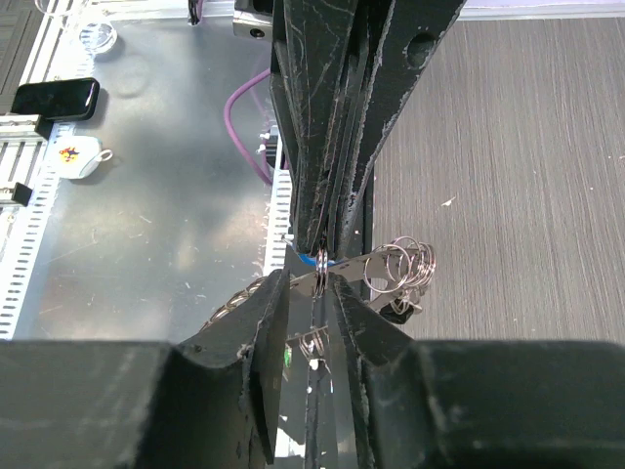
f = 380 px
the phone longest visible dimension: 14.3 cm.
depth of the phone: 60.6 cm.
